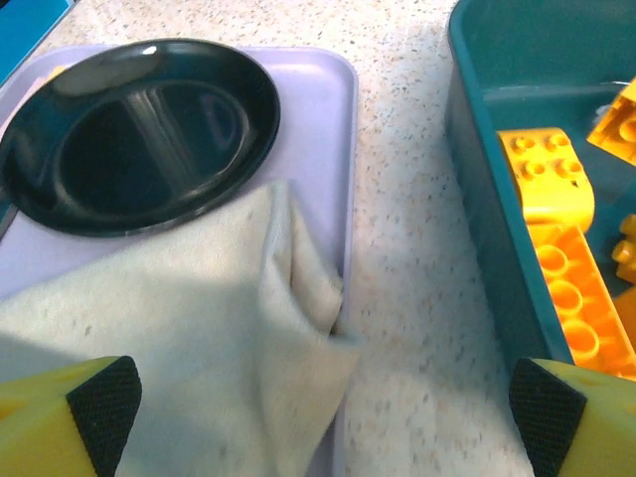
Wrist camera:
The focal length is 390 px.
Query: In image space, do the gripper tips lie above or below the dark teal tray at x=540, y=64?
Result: Below.
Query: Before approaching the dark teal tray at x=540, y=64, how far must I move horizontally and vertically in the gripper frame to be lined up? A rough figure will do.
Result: 12 centimeters to the right; 6 centimeters up.
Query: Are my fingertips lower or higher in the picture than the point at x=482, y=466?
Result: Higher.
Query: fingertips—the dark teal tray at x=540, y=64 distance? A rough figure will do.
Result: 22 centimeters.
